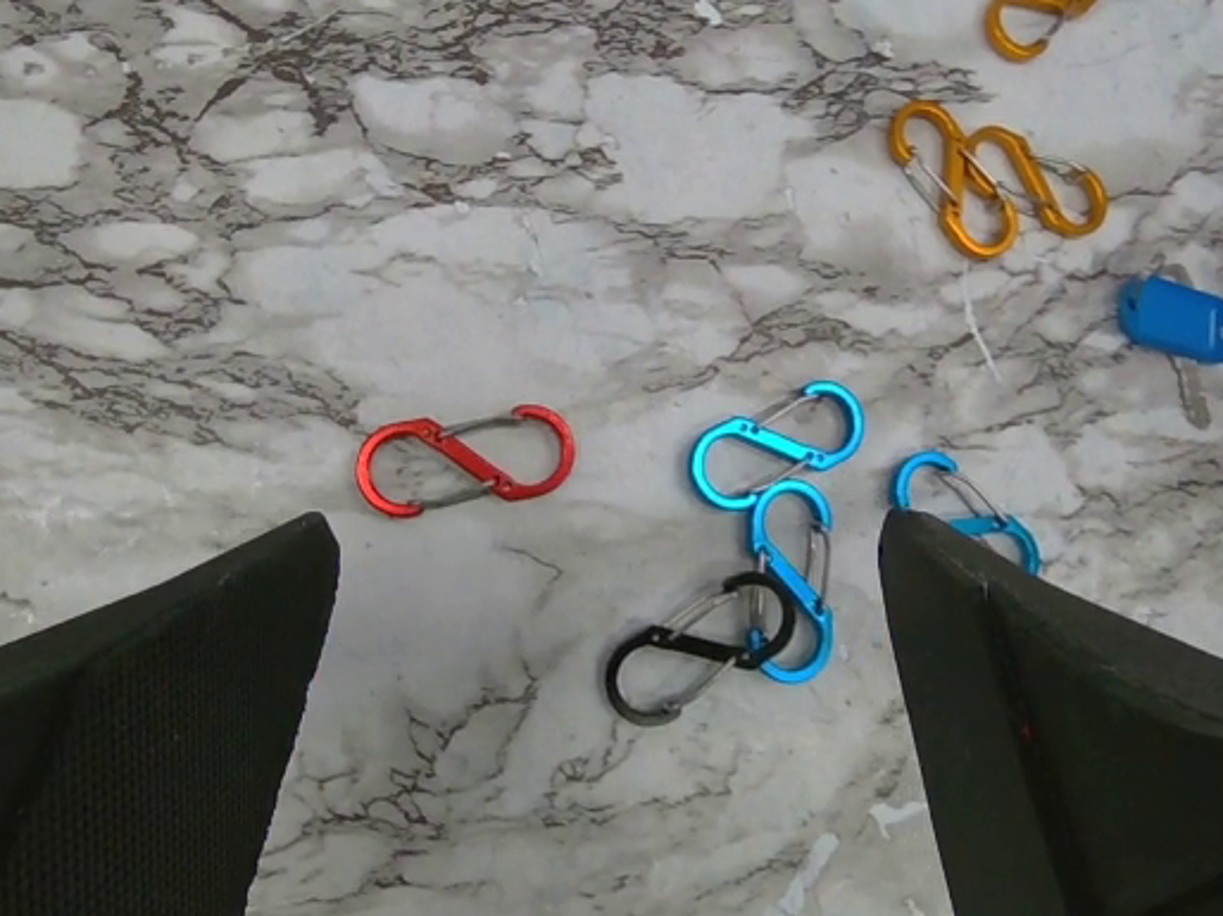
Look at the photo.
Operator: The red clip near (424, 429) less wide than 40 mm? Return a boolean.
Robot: true
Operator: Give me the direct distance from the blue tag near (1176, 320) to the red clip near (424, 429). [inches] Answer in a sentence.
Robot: The distance of the blue tag near (1176, 320) from the red clip near (424, 429) is about 8.9 in.
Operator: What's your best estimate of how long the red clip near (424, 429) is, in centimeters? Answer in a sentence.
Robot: The longest visible dimension of the red clip near (424, 429) is 5.1 cm.
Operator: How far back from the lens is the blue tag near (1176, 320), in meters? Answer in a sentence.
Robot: The z-distance from the camera to the blue tag near (1176, 320) is 0.285 m.
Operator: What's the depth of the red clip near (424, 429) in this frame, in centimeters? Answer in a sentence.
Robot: The red clip near (424, 429) is at a depth of 21.8 cm.
